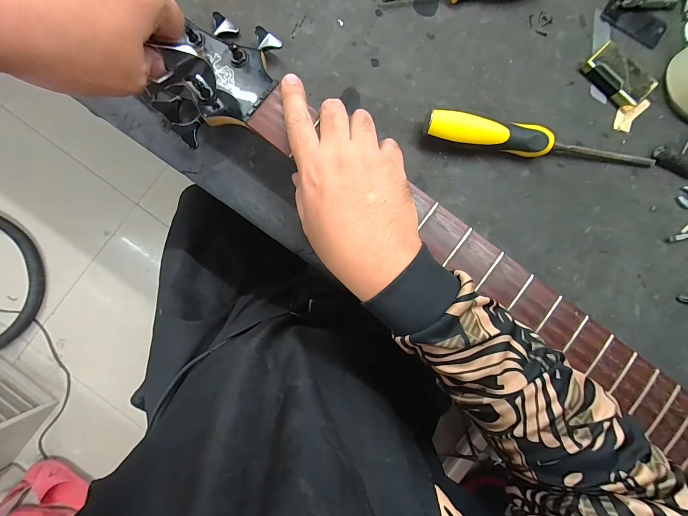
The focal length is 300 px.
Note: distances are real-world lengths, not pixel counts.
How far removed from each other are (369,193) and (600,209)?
26.9cm

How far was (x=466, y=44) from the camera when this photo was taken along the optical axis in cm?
33.0

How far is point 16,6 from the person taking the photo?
12.9cm

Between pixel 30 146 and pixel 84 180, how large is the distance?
0.235m

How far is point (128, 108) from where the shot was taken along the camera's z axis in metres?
0.326

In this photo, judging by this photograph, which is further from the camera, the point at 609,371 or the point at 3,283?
the point at 3,283

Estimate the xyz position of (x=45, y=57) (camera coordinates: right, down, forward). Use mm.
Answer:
(-143, -96, 145)

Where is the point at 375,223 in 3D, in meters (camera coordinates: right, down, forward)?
(0.023, -0.026, 0.229)

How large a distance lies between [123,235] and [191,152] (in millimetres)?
993

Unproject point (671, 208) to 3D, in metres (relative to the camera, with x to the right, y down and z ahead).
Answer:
(0.353, -0.054, 0.325)

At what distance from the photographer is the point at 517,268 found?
27.7 cm

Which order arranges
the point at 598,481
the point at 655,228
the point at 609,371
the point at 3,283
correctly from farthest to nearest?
the point at 3,283
the point at 655,228
the point at 609,371
the point at 598,481

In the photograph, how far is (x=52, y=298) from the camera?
108.0cm

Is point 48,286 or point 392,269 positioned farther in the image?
point 48,286

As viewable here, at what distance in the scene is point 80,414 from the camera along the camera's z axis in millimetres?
1075

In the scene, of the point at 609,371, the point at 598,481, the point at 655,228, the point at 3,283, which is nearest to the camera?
the point at 598,481

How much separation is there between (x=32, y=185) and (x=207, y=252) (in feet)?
3.583

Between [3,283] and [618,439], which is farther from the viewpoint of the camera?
[3,283]

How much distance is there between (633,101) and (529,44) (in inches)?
4.88

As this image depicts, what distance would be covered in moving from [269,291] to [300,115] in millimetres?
319

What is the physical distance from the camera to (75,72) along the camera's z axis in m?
0.158

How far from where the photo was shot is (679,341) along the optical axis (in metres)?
0.316

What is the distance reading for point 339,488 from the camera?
15.3 centimetres
